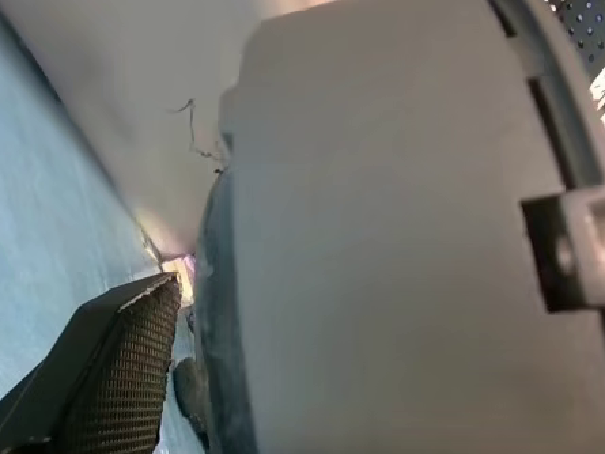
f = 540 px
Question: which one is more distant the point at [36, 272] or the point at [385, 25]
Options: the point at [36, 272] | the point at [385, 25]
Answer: the point at [36, 272]

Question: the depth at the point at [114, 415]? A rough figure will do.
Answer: 3 in

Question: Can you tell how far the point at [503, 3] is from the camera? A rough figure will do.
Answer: 3 in

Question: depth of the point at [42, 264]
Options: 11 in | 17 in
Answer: 17 in

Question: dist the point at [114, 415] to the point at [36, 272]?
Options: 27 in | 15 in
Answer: 15 in

